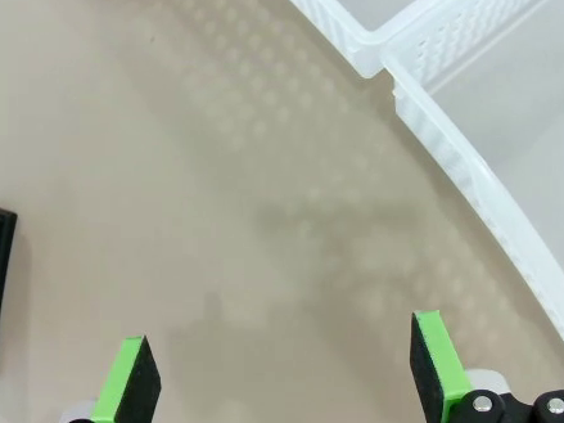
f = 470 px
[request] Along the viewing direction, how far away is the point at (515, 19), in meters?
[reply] 0.240 meters, roughly.
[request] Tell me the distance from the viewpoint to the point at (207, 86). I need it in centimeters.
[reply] Maybe 26.4 centimeters.
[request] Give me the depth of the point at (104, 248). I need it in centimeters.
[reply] Close to 26.4 centimeters.
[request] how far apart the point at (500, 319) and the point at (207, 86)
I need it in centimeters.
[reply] It's about 21.2 centimeters.
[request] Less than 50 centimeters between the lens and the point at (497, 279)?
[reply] yes
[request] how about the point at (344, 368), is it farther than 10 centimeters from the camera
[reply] yes
